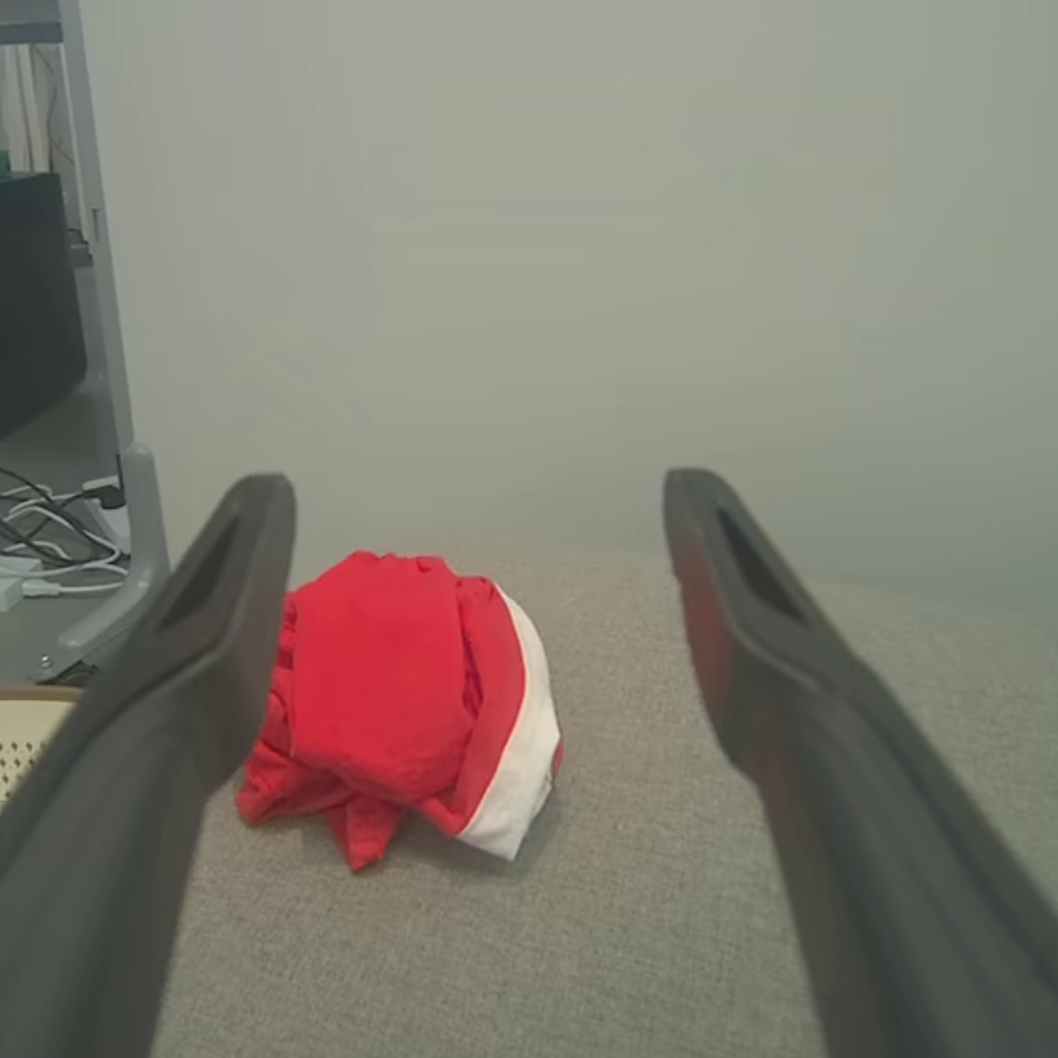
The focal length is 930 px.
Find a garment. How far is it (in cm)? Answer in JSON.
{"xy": [402, 703], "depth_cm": 32.1}
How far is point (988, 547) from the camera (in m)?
0.760
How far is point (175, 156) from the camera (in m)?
0.889
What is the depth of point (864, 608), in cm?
49.5
